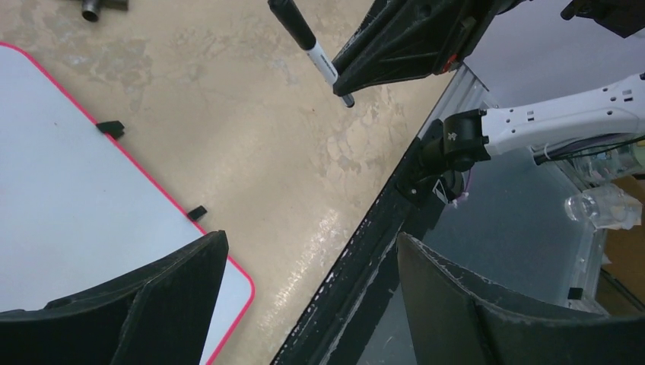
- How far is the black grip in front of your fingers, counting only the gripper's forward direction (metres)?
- about 0.103 meters
